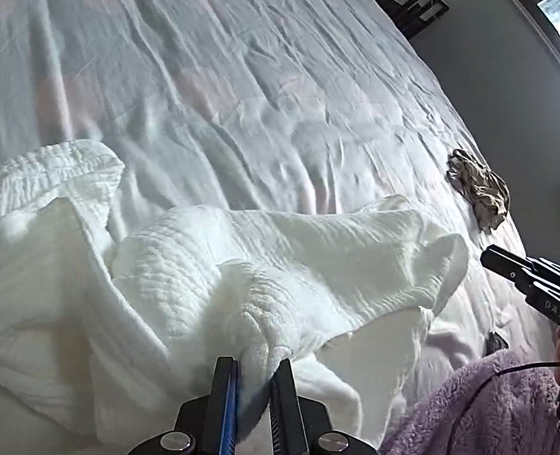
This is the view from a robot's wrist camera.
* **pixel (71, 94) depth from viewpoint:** 277 mm
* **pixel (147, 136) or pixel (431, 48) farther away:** pixel (431, 48)
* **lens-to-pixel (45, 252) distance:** 149 mm
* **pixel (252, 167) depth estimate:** 360 mm
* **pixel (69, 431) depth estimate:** 172 mm
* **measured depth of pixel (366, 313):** 276 mm
